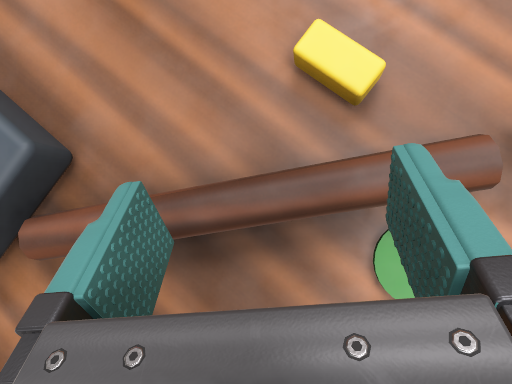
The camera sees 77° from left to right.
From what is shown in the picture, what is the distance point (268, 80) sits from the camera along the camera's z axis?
0.251 meters

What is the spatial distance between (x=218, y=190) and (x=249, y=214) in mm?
27

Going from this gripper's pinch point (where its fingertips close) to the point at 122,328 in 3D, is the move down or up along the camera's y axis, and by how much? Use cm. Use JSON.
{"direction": "down", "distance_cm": 2.6}

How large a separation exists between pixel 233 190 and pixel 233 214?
1.6 centimetres

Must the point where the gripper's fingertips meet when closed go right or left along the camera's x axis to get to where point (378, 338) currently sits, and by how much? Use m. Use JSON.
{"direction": "right", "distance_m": 0.017}

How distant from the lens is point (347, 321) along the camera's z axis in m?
0.061

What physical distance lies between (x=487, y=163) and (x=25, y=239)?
1.038 ft

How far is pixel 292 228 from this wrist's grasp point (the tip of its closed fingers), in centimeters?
11.4

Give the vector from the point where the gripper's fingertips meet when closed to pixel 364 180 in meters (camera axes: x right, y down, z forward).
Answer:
(0.063, -0.011, 0.068)

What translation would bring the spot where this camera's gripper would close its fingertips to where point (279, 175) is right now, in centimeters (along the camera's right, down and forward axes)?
(1.1, -1.5, 8.3)

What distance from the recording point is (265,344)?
6.1cm

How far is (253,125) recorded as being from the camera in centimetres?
25.0

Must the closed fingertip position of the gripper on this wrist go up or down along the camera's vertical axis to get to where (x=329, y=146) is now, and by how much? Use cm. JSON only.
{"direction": "up", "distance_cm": 3.8}

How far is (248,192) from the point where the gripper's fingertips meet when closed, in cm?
8.1

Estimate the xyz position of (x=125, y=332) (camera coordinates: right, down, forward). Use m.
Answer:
(-0.028, 0.030, 0.068)

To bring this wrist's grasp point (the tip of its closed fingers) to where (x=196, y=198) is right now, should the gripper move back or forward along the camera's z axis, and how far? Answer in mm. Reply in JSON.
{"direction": "forward", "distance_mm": 87}

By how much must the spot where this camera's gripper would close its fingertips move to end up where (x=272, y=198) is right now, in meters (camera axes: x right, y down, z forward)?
(0.006, 0.001, 0.077)

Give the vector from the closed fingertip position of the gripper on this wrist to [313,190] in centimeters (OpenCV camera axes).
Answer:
(3.2, -0.4, 7.3)

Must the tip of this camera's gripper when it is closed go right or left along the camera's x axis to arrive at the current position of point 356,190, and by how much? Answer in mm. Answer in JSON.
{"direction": "right", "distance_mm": 58}

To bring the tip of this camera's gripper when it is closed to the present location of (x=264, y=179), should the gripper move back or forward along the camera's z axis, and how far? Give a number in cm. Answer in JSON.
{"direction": "forward", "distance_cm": 8.4}
